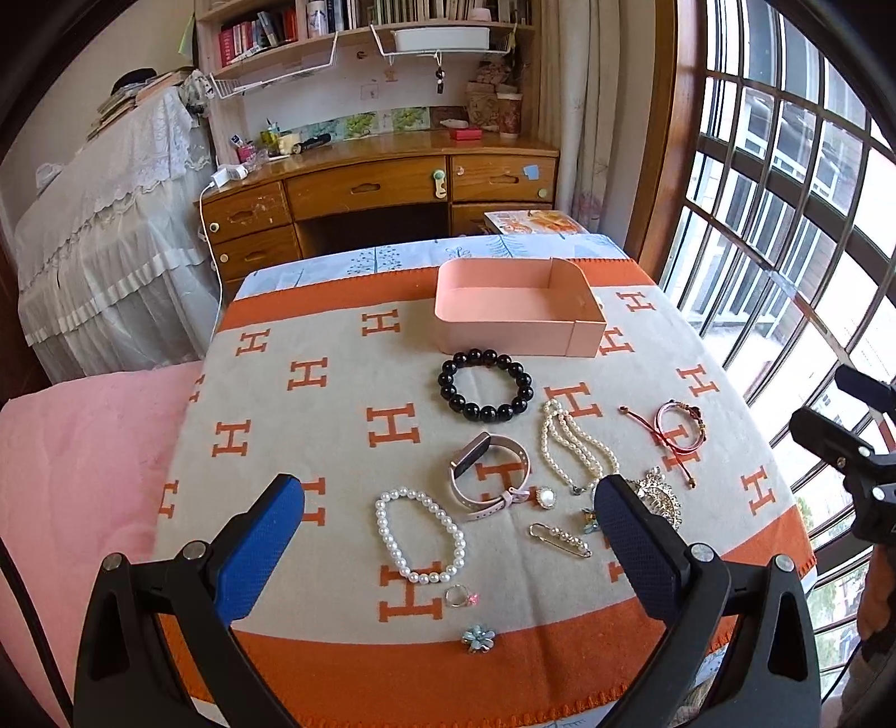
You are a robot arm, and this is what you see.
1. Determine whether the pink-strapped watch is wider than 20 centimetres.
no
2. How far from the camera would you say the pink box is?
about 41.5 centimetres
3. Which sits in front relative to the camera, the wooden dresser located at (371, 190) or the pink-strapped watch?
the pink-strapped watch
